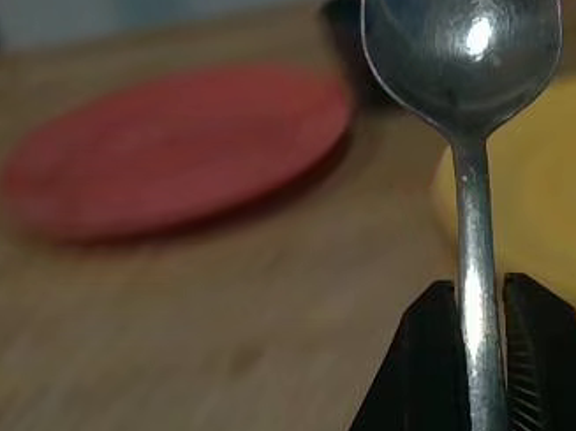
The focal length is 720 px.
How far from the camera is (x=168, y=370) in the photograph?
29.1 cm

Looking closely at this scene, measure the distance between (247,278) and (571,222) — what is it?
0.505ft

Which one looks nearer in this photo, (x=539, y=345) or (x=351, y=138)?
(x=539, y=345)

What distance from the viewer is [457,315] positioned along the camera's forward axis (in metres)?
0.091

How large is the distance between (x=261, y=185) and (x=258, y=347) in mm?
122

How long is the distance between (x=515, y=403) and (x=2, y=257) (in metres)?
0.343

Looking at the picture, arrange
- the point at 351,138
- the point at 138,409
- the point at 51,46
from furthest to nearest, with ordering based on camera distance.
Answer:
the point at 51,46 → the point at 351,138 → the point at 138,409

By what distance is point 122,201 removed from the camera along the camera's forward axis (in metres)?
0.406

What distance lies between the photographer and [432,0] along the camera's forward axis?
12.2 cm

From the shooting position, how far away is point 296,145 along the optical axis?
423 millimetres

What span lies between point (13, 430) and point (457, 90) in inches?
8.81

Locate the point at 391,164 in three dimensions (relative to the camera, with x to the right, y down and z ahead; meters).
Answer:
(0.060, -0.030, 0.413)

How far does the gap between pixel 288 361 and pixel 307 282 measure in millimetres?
50

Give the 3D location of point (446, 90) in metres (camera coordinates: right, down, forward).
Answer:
(0.027, -0.021, 0.120)

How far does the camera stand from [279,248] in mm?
353

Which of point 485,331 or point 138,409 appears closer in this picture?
point 485,331

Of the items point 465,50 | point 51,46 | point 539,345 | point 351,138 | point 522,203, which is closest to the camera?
point 539,345

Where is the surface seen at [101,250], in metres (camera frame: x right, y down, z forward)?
(-0.090, 0.017, 0.374)

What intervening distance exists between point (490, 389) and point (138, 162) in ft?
1.254

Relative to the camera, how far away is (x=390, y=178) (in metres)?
0.398

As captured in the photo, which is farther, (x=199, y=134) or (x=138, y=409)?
(x=199, y=134)

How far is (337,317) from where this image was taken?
0.302m

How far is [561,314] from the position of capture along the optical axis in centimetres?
8.8
